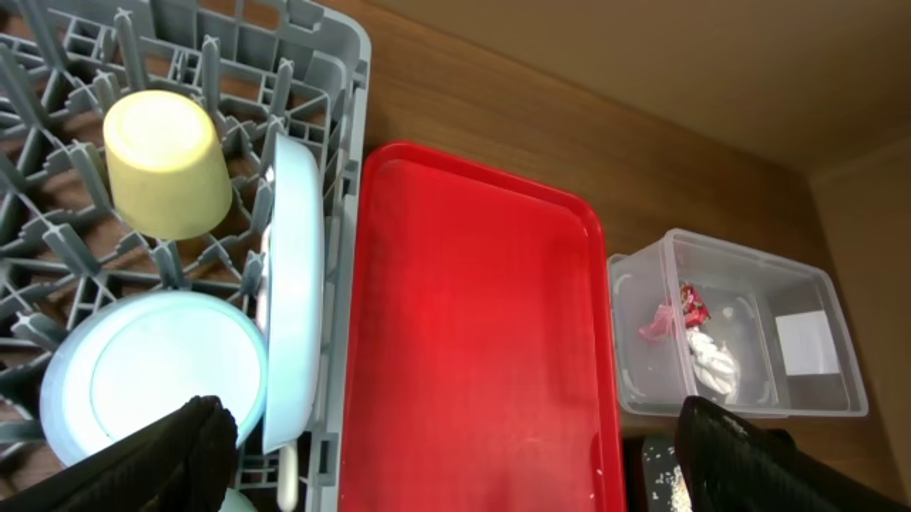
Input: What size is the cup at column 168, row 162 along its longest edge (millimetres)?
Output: about 100 millimetres
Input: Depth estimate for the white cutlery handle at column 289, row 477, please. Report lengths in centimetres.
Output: about 31.0 centimetres
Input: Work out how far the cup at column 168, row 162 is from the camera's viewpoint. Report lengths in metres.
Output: about 0.265 metres
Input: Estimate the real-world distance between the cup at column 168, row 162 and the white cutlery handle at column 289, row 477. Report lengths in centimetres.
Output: about 21.5 centimetres
